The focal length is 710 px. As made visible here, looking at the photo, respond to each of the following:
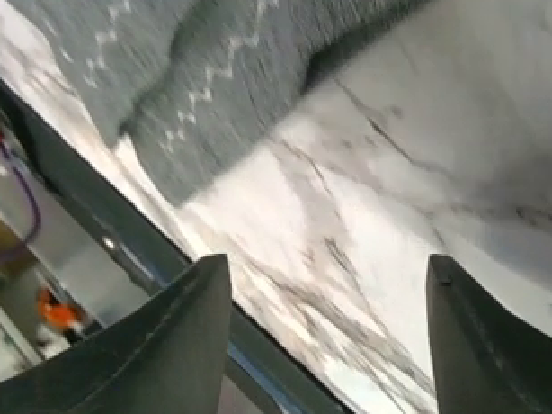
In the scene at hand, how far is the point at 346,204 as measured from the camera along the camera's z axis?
18.9 cm

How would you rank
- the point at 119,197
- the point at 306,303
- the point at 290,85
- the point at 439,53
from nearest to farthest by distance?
1. the point at 439,53
2. the point at 290,85
3. the point at 306,303
4. the point at 119,197

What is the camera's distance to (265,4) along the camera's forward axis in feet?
0.503

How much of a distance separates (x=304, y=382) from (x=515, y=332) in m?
0.264

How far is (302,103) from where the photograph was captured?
0.171 metres

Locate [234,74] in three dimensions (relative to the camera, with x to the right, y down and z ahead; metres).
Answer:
(-0.010, -0.034, 0.185)

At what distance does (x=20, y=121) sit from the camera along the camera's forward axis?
488mm

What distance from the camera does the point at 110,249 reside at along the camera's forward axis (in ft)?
1.670

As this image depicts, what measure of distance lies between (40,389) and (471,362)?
0.183ft

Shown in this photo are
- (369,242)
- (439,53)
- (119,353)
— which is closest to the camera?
(119,353)

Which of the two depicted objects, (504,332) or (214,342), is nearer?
(504,332)

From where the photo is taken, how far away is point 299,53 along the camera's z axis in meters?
0.150

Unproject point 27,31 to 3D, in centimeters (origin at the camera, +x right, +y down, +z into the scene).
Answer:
(-11.3, -8.1, 33.4)

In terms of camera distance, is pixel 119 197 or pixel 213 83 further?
pixel 119 197

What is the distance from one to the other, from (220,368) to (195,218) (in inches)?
6.74

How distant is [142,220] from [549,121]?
310mm

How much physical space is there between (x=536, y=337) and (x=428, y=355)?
11.9cm

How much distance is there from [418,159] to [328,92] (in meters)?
0.027

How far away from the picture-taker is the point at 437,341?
13.9 centimetres

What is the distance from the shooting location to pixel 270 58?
16.4cm

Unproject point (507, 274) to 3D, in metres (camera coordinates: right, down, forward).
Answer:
(0.050, 0.015, 0.149)

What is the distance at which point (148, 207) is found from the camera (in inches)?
14.53

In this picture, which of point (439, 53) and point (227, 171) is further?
point (227, 171)
